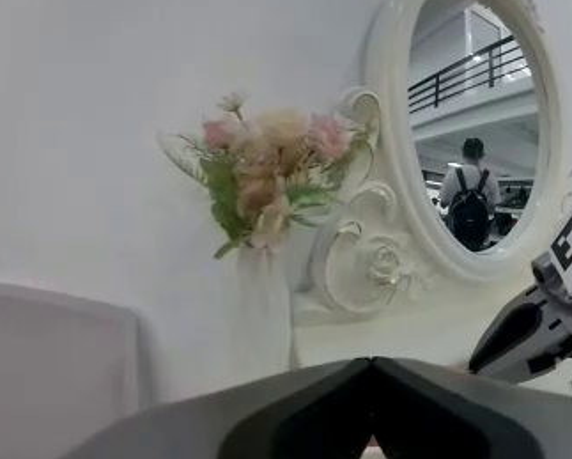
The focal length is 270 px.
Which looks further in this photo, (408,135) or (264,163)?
(408,135)

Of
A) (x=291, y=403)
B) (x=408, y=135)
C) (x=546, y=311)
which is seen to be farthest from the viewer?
(x=408, y=135)

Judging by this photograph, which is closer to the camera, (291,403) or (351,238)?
(291,403)

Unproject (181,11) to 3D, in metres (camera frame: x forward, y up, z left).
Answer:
(0.317, 0.289, 0.162)

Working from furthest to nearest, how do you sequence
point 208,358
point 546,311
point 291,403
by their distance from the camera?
point 208,358, point 546,311, point 291,403

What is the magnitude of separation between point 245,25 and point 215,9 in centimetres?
5.0

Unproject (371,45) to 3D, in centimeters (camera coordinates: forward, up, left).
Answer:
(34.1, 27.8, -11.0)

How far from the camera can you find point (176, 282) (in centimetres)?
35.8

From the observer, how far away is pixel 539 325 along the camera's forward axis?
155 mm

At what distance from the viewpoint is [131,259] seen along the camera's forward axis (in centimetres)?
34.9

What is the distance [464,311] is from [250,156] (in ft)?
1.38

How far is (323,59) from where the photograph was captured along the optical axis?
350mm

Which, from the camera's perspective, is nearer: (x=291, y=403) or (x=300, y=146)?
(x=291, y=403)

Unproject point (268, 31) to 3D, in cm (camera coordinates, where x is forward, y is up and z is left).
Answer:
(33.5, 27.3, 4.0)

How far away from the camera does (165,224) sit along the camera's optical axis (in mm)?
350

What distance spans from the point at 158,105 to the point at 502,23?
71.2cm

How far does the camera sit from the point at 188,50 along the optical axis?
32.7 centimetres

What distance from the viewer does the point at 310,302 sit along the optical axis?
14.10 inches

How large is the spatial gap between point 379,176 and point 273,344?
250 mm

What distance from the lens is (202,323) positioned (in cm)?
36.6

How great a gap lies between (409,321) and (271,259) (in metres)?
0.24

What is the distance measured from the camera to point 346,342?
0.32 m

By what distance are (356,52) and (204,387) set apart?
54.1 centimetres
